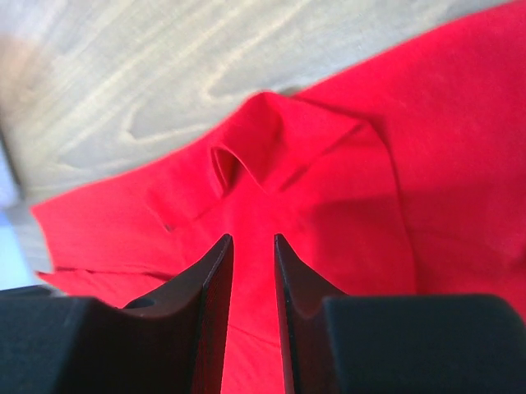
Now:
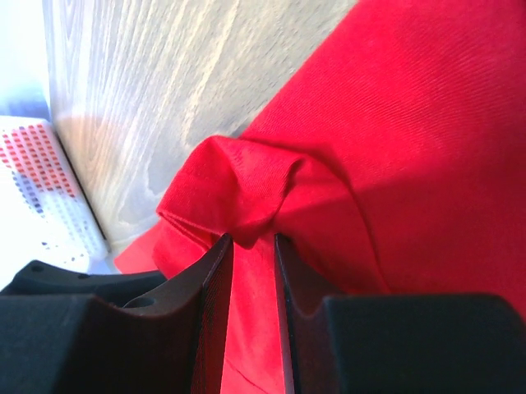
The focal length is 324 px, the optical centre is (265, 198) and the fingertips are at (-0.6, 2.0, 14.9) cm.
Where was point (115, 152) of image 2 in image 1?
[85, 87]
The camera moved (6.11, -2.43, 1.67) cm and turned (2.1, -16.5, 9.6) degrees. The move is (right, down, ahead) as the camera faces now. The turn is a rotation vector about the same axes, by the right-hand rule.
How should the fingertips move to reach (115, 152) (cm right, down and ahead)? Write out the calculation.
Match in image 1: (85, 87)
Lens distortion: small
With the camera's turn undone = (85, 87) rotated by (-2.1, 16.5, -9.6) degrees = (181, 132)
Shift in x = 181 − 115 = 66 px
Pixels from centre = 181 − 265 = -84 px
Depth = (focal length × move right − pixels from centre × move ahead) / shift = (324 × 6.11 − (-84) × 1.67) / 66 = (1979.64 − (-140.28)) / 66 = 2119.92 / 66 = 32.1 cm
Right of the camera = (x − centre x) × depth / focal length = (115 − 265) × 32.1 / 324 = -14.9 cm
Down from the camera = (y − centre y) × depth / focal length = (152 − 198) × 32.1 / 324 = -4.6 cm
From the fingertips = (right, down, depth) − fingertips = (-14.9, -4.6, 32.1) − (-0.6, 2.0, 14.9) = (-14.3, -6.6, 17.2) cm
Between the fingers? no
